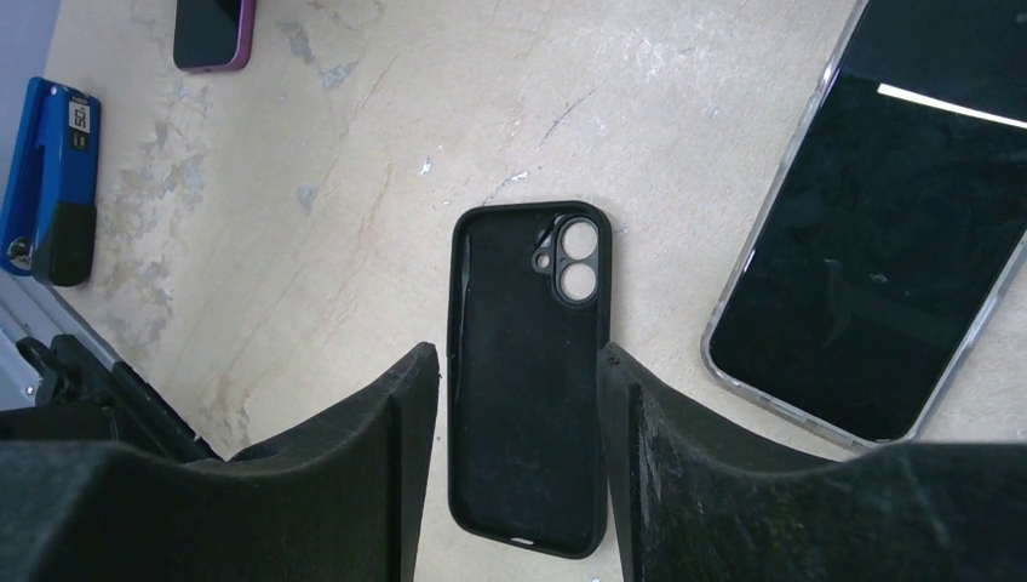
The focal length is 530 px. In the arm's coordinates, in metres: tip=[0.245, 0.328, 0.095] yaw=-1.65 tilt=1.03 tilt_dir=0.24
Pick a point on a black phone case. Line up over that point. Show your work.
Black phone case: pixel (529, 336)
Where the gripper would land: (610, 344)
Gap right in the picture ≈ -0.037 m
Gap up in the picture ≈ 0.003 m
Picture right, in the arm's axes = (cos(yaw), sin(yaw)) = (cos(-1.65), sin(-1.65)) = (-0.079, -0.997)
Picture up, in the arm's axes = (-sin(yaw), cos(yaw)) = (0.997, -0.079)
Move = gap right × picture right + gap up × picture up = -0.037 × (-0.079, -0.997) + 0.003 × (0.997, -0.079) = (0.006, 0.037) m
New position = tip + move = (0.245, 0.328) + (0.006, 0.037) = (0.251, 0.365) m
Distance to move = √(0.006² + 0.037²) = 0.037 m
Already lined up (within 0.02 m)? 0.037 ≥ 0.02, so no
